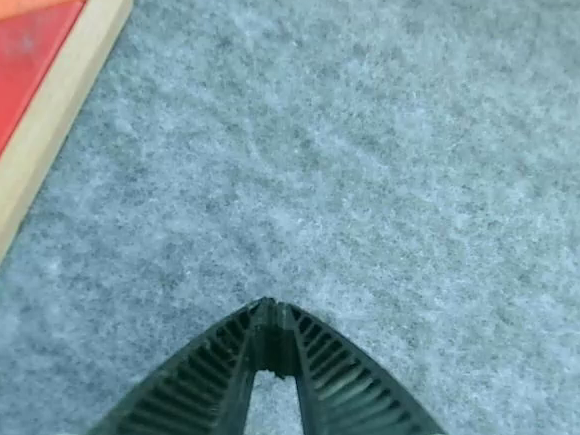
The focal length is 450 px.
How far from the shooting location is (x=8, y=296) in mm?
130

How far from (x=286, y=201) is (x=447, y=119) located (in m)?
0.071

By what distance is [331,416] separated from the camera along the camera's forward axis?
0.084 meters

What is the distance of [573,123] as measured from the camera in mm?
179

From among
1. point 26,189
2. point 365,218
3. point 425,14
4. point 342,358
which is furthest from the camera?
point 425,14

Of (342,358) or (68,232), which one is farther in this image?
(68,232)

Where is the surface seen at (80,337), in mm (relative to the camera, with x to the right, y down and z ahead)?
(-59, 34, 130)

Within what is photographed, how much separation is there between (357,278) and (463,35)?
0.359 feet

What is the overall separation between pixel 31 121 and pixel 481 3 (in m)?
0.174

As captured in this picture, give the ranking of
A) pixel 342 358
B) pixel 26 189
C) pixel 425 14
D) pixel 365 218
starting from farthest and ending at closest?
pixel 425 14 > pixel 365 218 > pixel 26 189 > pixel 342 358

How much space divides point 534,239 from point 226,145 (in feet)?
0.379

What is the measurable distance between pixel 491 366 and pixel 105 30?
0.166 meters

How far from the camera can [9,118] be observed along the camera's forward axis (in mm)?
134

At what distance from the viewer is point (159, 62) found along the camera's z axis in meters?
0.157

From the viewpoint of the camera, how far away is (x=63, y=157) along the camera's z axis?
0.143 metres

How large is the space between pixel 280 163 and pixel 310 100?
0.027m

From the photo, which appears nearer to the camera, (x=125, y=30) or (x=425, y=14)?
(x=125, y=30)

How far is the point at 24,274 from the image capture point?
132 mm

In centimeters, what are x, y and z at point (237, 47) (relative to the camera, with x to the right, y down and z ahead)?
(-1.9, -6.0, 16.3)

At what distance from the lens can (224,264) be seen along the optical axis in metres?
0.142

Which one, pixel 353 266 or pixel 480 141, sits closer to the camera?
pixel 353 266

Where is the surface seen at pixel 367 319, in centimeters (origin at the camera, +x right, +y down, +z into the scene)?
(2.5, 3.3, 14.6)

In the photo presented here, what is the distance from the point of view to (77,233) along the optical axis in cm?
13.7
